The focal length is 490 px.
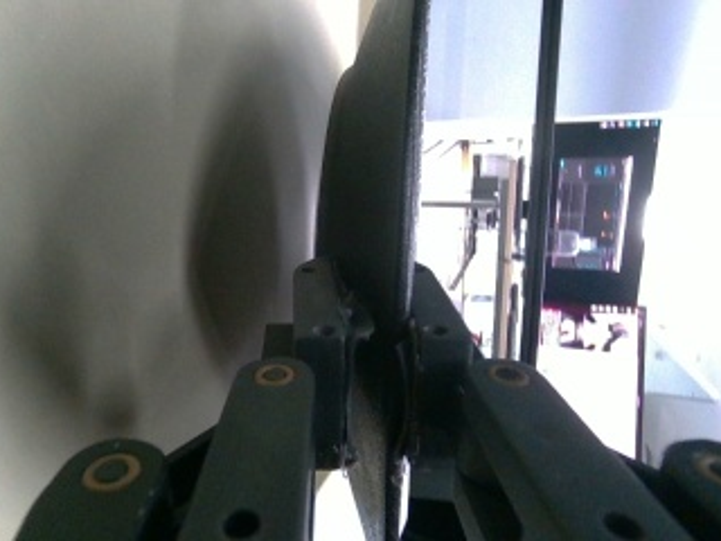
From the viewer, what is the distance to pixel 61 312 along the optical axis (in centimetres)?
9.7

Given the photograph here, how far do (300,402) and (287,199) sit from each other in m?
0.134

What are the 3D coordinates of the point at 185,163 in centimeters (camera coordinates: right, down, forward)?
(-4.8, -2.9, 13.1)

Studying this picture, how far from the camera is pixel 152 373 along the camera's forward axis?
0.408ft

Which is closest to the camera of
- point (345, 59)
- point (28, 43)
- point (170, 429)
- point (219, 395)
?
point (28, 43)

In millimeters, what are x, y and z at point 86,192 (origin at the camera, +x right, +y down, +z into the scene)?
(-59, -17, 101)

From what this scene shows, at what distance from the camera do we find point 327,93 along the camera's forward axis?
0.216m

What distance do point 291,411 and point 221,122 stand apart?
0.108 metres

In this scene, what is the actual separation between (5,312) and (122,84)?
57mm

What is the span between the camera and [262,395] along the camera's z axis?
0.065m

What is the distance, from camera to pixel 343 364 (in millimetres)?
78

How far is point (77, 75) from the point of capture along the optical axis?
0.316 feet

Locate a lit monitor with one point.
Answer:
(589, 213)

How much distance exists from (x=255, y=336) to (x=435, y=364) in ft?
0.364

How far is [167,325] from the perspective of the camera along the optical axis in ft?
0.424

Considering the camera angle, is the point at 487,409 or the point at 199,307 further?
the point at 199,307

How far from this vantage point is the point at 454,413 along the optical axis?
7.8cm

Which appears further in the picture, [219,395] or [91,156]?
[219,395]
